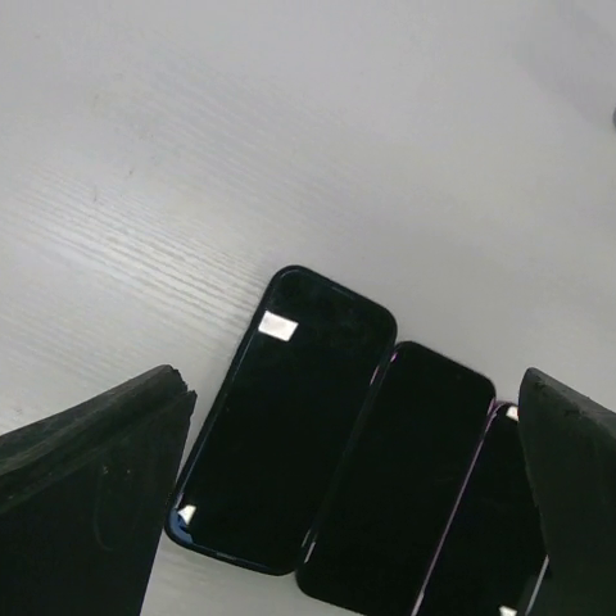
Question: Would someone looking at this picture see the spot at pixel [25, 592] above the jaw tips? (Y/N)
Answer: N

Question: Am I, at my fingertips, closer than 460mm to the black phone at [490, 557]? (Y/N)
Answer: Y

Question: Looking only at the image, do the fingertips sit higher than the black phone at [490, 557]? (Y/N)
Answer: Y

